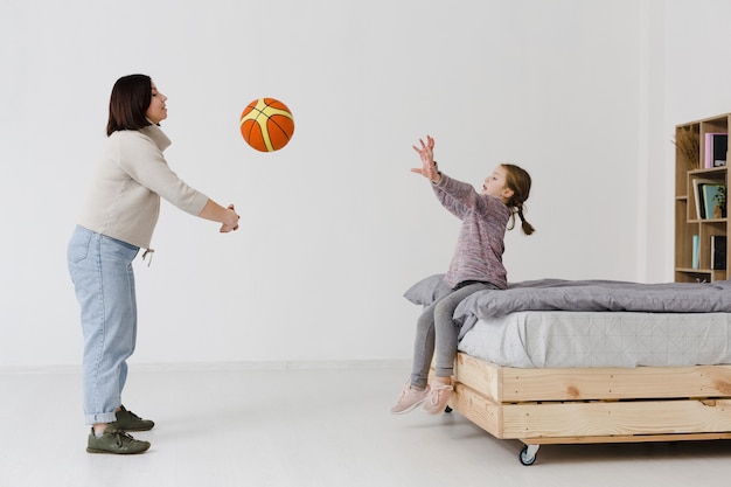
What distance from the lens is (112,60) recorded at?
4492 millimetres

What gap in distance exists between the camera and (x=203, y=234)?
4.56 m

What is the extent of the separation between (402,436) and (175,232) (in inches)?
84.1

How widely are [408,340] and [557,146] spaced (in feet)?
4.71

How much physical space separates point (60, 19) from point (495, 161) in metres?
2.48

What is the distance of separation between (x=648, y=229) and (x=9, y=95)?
11.9ft

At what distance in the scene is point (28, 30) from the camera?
4410 mm

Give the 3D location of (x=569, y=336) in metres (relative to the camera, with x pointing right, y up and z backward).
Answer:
(0.58, -0.26, -2.42)

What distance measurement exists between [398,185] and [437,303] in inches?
77.5

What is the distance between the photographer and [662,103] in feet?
16.6

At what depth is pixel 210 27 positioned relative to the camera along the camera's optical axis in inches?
181

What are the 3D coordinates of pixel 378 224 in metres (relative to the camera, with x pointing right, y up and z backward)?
(0.07, 0.10, -4.77)

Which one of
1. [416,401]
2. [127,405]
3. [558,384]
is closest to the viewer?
[558,384]

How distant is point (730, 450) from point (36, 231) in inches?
133

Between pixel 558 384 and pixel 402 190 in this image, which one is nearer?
pixel 558 384

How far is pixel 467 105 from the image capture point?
489 centimetres

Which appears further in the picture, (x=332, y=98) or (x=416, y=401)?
(x=332, y=98)

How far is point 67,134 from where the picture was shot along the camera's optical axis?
4.44 metres

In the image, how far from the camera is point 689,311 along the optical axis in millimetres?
2516

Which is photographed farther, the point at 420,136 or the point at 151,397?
the point at 420,136

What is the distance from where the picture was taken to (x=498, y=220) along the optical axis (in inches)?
116

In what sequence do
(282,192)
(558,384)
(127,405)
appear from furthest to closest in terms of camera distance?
(282,192) → (127,405) → (558,384)

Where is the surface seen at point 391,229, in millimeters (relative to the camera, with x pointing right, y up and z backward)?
(147, 78, -4777)
